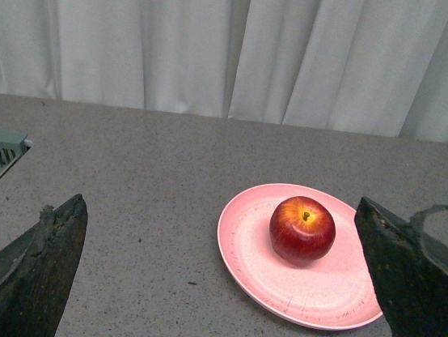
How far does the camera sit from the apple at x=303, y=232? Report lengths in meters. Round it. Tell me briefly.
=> The camera sees the apple at x=303, y=232 at a depth of 0.38 meters.
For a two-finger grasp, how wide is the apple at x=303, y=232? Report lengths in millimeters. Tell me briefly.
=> From the image, the width of the apple at x=303, y=232 is estimated at 78 millimeters.
